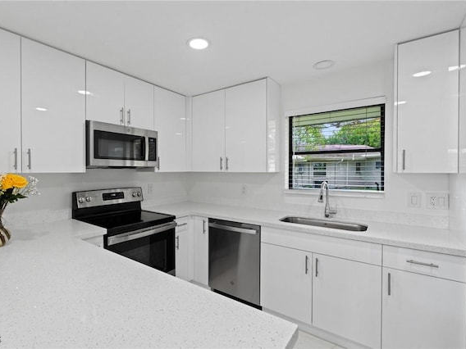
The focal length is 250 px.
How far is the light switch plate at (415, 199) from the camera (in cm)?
202.5
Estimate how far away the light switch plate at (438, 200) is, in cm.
193.2
